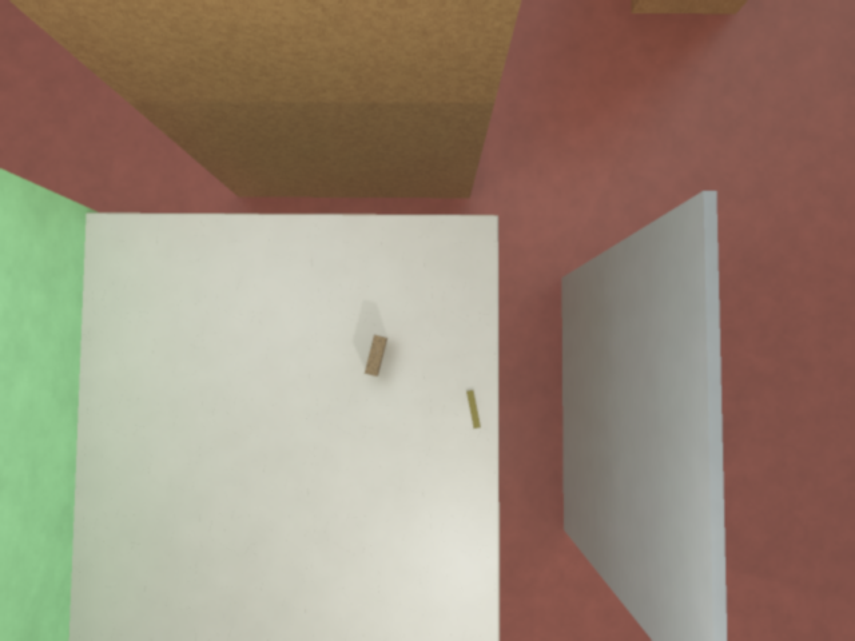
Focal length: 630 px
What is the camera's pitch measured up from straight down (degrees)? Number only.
4

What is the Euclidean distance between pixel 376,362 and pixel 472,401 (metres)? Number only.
0.18

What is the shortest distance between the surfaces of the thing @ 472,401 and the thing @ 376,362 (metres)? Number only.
0.15

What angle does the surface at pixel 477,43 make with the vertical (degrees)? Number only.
0

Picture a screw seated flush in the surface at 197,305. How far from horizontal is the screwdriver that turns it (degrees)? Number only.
90

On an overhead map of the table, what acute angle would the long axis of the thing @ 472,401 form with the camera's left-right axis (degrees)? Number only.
79

